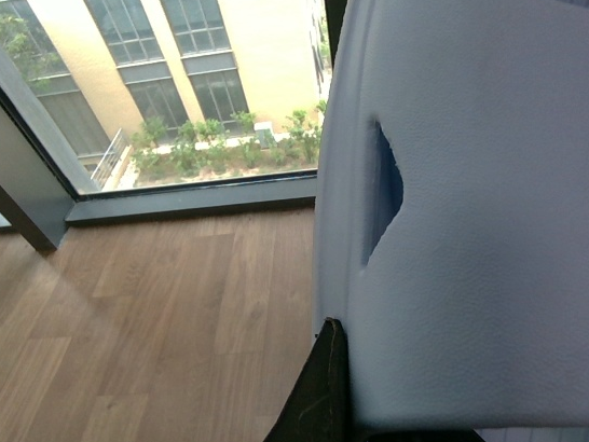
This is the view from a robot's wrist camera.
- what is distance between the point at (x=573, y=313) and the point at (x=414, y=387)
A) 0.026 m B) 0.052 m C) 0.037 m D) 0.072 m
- A
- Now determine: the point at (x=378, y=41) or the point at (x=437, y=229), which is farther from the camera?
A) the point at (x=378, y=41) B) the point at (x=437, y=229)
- A
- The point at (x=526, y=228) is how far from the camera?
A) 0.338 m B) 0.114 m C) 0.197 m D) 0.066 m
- D
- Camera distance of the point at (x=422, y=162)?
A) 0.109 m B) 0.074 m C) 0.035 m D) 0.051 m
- B
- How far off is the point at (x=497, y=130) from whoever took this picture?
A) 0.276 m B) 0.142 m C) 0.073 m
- C
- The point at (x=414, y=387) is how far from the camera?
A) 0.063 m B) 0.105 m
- A
